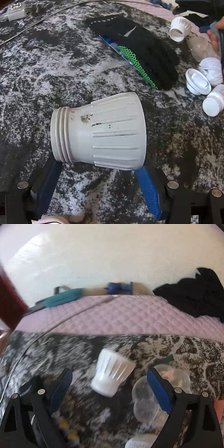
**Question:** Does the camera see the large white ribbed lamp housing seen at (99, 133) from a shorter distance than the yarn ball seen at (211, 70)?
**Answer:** Yep.

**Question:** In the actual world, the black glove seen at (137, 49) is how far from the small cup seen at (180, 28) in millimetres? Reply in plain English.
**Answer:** approx 174mm

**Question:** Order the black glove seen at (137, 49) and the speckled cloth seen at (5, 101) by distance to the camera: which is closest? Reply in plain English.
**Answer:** The speckled cloth, it seems.

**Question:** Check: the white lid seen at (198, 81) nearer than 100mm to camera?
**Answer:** Nope.

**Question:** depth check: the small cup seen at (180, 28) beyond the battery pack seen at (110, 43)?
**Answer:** Yep.

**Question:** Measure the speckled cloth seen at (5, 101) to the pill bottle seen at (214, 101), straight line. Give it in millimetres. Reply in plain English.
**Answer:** ~341mm

